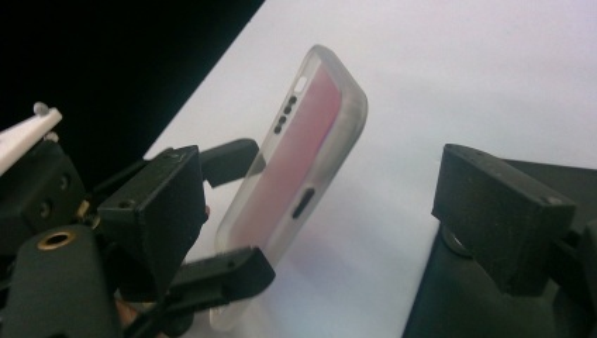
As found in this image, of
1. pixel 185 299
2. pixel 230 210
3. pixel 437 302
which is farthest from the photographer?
pixel 230 210

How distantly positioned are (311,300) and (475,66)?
211 millimetres

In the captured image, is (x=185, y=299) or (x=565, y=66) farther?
(x=565, y=66)

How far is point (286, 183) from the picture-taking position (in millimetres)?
146

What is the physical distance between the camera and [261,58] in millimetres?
437

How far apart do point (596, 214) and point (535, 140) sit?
0.175 feet

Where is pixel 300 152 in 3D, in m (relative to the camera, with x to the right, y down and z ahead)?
(0.002, -0.008, 0.141)

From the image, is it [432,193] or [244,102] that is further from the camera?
[244,102]

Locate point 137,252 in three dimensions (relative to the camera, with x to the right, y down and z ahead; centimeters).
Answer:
(-3.7, 1.9, 7.0)

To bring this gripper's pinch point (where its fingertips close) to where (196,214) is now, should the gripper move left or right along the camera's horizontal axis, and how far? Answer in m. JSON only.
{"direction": "left", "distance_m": 0.041}

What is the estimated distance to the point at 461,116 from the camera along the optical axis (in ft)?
0.709

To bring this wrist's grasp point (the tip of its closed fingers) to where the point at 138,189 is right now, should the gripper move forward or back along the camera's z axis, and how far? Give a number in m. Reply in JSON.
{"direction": "back", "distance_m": 0.038}

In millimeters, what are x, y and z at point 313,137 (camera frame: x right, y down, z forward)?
(7, -14, 132)

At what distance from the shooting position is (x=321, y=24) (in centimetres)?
38.6

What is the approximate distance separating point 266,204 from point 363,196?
92mm

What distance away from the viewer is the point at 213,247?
0.300 metres

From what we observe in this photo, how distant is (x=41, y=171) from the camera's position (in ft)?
0.470

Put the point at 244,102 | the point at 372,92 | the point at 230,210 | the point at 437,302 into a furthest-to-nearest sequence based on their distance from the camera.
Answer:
the point at 244,102 > the point at 372,92 > the point at 230,210 > the point at 437,302

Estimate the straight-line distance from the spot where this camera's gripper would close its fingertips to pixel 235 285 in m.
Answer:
0.050

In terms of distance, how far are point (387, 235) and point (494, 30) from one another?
180mm

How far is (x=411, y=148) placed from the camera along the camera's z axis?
227 mm

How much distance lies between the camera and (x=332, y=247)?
0.225 m

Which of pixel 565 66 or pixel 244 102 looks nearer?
pixel 565 66

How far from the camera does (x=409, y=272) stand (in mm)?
187

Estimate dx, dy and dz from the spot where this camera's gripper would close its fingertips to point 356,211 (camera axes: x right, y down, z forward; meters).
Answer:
(0.035, 0.023, 0.115)

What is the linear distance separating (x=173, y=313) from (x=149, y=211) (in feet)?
0.236

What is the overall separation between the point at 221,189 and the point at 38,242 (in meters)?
0.271
